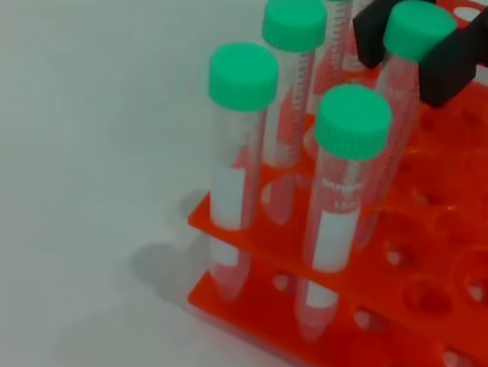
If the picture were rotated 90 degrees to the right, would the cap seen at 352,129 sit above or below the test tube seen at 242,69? below
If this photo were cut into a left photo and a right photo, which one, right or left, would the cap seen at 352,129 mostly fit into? right
